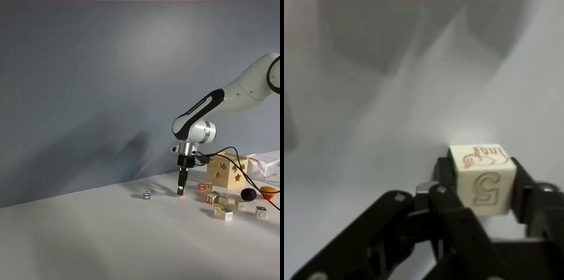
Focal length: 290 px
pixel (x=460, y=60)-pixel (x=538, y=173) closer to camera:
pixel (x=460, y=60)
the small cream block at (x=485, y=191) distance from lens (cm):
14.8
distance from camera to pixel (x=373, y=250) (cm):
9.4
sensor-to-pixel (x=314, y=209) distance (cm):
16.3
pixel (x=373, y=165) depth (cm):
16.2
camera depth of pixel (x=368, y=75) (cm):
14.2
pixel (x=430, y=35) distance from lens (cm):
14.2
